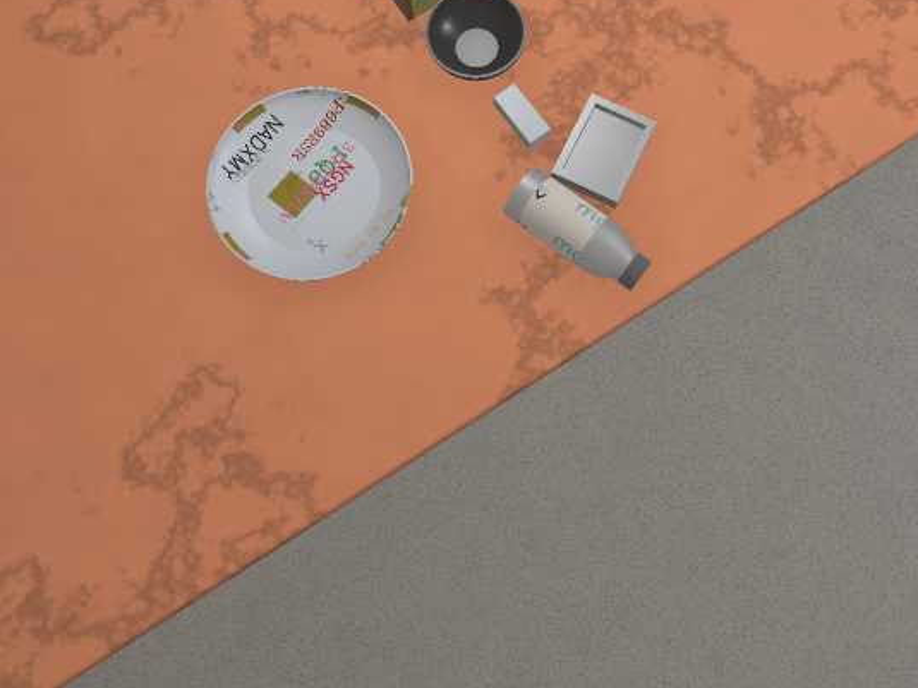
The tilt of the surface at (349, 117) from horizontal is 26 degrees.
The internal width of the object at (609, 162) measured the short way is 4.8cm.
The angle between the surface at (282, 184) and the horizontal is 0 degrees.
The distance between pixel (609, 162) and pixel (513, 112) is 9.3cm.
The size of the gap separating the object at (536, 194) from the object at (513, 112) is 2.8cm.
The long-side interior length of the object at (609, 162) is 6.7cm.
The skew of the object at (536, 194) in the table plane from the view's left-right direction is 38 degrees.
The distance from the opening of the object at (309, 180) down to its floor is 1.9cm.
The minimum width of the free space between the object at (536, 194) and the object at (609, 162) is 0.8cm.
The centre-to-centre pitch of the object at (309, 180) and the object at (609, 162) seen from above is 25.0cm.
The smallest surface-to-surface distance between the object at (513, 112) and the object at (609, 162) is 1.7cm.
